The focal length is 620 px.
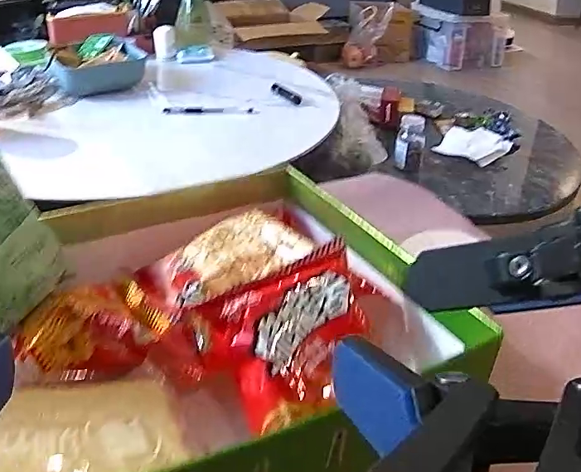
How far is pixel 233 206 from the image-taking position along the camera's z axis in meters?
0.42

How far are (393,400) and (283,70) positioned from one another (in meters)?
1.16

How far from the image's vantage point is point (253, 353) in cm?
29.0

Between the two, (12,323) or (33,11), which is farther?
(33,11)

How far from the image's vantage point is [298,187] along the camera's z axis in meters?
0.42

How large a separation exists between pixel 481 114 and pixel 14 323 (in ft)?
3.87

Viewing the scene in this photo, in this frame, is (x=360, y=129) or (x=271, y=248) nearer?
(x=271, y=248)

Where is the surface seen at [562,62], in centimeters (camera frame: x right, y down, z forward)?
(161.0, -95.3, 325.8)

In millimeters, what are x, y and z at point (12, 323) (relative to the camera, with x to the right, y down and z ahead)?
(-140, 46, 291)

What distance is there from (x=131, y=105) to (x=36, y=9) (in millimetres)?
1441

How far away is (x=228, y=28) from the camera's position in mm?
2262

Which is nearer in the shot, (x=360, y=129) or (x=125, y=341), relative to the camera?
(x=125, y=341)

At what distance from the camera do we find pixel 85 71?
3.302 ft

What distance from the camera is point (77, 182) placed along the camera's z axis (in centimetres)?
75.7

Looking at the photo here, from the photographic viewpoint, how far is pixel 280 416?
276mm

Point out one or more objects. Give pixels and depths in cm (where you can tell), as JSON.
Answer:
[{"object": "green box", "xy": [459, 321]}, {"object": "pale yellow pack", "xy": [79, 430], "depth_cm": 24.9}, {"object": "orange-red packet", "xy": [79, 331], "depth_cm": 29.3}, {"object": "white round table", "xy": [121, 141], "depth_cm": 87.6}, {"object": "dark round table", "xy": [501, 175], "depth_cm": 104.2}]

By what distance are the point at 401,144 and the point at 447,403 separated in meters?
0.95

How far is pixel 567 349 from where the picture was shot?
0.38 metres
